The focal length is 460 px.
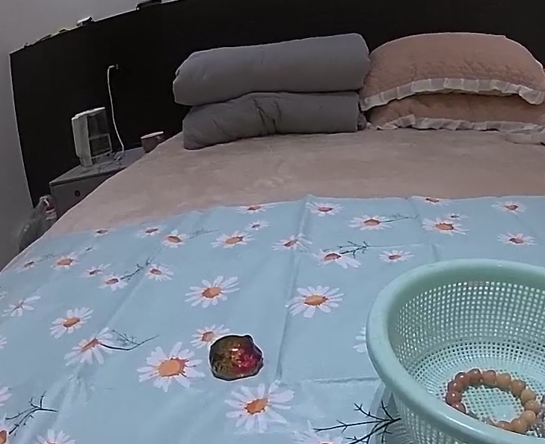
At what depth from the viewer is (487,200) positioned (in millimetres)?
712

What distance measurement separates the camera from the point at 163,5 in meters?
1.83

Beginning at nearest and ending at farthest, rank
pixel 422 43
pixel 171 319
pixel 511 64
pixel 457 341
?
pixel 457 341
pixel 171 319
pixel 511 64
pixel 422 43

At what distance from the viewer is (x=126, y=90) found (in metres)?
1.95

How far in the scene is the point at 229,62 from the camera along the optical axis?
1476mm

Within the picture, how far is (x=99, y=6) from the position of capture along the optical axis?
1892 millimetres

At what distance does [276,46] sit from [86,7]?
3.589ft

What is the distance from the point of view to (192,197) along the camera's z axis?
0.94 meters

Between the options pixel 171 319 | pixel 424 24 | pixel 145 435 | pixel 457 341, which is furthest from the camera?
pixel 424 24

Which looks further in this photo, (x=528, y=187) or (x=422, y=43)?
(x=422, y=43)

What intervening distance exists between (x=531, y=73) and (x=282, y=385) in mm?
1486

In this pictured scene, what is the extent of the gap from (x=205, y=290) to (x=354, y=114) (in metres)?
1.11

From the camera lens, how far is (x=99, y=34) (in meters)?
1.90

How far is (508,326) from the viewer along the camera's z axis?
338 mm

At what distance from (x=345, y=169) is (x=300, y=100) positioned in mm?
583

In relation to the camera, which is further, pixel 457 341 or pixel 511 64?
pixel 511 64

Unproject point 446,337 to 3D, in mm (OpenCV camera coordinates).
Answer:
(140, 92, 345)

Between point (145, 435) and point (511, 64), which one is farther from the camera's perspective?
point (511, 64)

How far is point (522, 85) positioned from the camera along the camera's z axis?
4.433 feet

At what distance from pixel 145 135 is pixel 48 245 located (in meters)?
1.13

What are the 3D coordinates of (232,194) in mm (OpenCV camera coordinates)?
(-80, -55, 903)

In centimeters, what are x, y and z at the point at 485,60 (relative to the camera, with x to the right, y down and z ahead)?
(67.8, -58.7, 139.7)

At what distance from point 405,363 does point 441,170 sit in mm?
697
